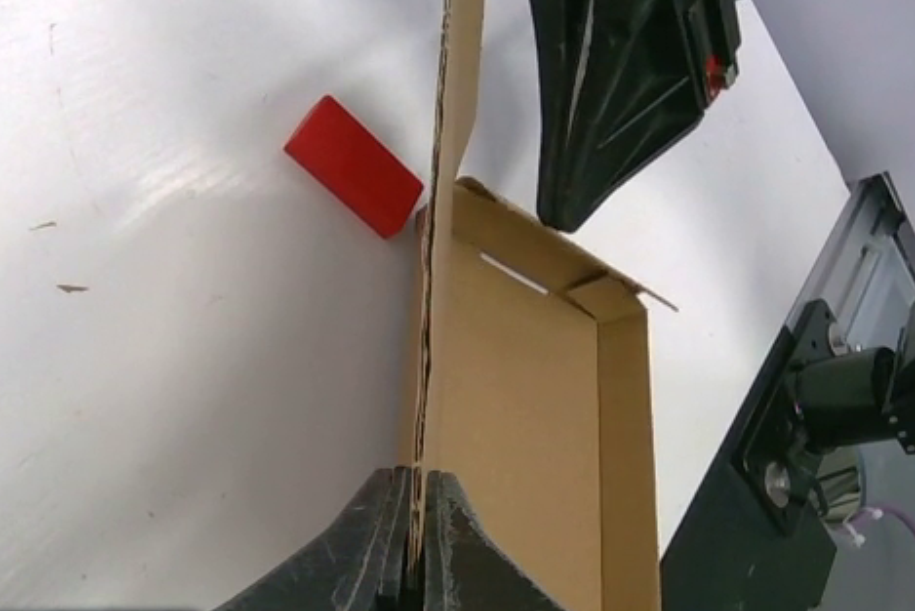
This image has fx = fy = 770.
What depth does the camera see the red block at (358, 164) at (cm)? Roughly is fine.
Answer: ~32 centimetres
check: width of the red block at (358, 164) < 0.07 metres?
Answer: Yes
